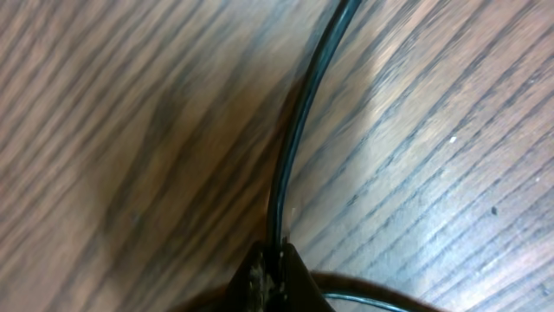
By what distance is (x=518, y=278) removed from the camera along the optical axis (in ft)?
0.327

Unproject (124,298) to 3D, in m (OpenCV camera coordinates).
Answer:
(-0.057, 0.053, 0.104)

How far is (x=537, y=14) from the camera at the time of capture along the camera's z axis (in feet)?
0.255

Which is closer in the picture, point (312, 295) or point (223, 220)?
point (312, 295)

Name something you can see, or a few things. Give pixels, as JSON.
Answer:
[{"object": "cable", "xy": [293, 130]}]

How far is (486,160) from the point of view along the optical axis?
8.9cm

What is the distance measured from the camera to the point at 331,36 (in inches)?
3.11

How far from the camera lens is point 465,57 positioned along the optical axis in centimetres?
8.1

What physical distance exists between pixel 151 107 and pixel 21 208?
0.060 m

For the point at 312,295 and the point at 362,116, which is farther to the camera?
the point at 362,116

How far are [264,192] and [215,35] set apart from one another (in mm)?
50

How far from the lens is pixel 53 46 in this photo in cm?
8.2

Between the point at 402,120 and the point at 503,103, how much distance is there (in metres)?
0.030

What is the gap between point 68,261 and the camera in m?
0.100

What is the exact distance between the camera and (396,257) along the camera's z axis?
98 millimetres

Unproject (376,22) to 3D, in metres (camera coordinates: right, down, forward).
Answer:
(0.028, -0.038, 0.079)
